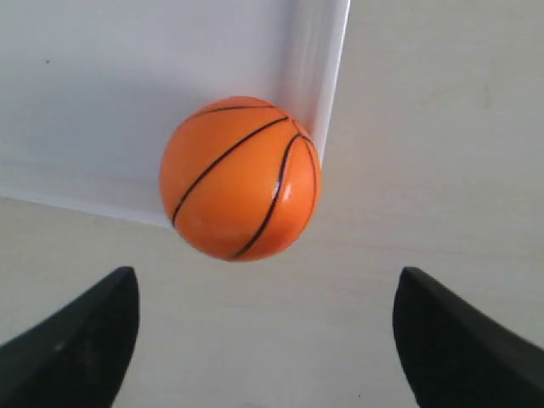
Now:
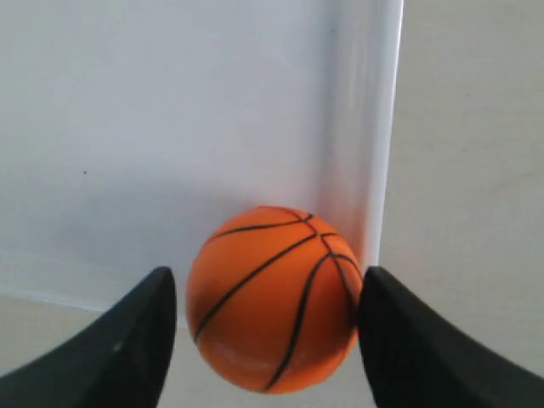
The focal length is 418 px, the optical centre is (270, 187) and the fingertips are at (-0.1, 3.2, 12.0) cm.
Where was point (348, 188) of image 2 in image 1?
[304, 87]
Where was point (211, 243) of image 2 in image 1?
[187, 124]
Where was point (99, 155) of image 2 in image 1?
[61, 46]
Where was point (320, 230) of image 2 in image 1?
[289, 116]
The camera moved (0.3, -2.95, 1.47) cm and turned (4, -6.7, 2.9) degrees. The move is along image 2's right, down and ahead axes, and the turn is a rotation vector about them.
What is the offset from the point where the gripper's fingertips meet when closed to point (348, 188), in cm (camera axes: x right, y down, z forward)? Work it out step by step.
In image 1: (304, 87)
Lens distortion: small
With the camera's turn undone = (304, 87) rotated by (-4, 6.7, -2.9) degrees = (349, 113)
Disparity in y = 113 - 188 = -75 px
Pixels from centre = 113 - 187 = -74 px
Depth = (focal length * move down - pixels from centre * move ahead) / disparity = (418 * (-2.95) - (-74) * 1.47) / (-75) = (-1233.1 - (-108.78)) / (-75) = -1124.32 / (-75) = 15.0 cm
Right of the camera = (x - centre x) * depth / focal length = (348 - 270) * 15.0 / 418 = 2.8 cm
Down from the camera = (y - centre y) * depth / focal length = (188 - 187) * 15.0 / 418 = 0.0 cm
From the fingertips = (right, down, depth) - fingertips = (2.8, 0.0, 15.0) - (-0.1, 3.2, 12.0) = (2.9, -3.2, 3.0) cm
Between the fingers? no
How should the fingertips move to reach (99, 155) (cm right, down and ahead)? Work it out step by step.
In image 1: (61, 46)
Lens distortion: small
With the camera's turn undone = (61, 46) rotated by (-4, 6.7, -2.9) degrees = (117, 93)
Disparity in y = 93 - 155 = -62 px
Pixels from centre = 93 - 187 = -94 px
Depth = (focal length * move down - pixels from centre * move ahead) / disparity = (418 * (-2.95) - (-94) * 1.47) / (-62) = (-1233.1 - (-138.18)) / (-62) = -1094.92 / (-62) = 17.7 cm
Right of the camera = (x - centre x) * depth / focal length = (99 - 270) * 17.7 / 418 = -7.2 cm
Down from the camera = (y - centre y) * depth / focal length = (155 - 187) * 17.7 / 418 = -1.4 cm
From the fingertips = (right, down, depth) - fingertips = (-7.2, -1.4, 17.7) - (-0.1, 3.2, 12.0) = (-7.1, -4.6, 5.7) cm
Between the fingers? no
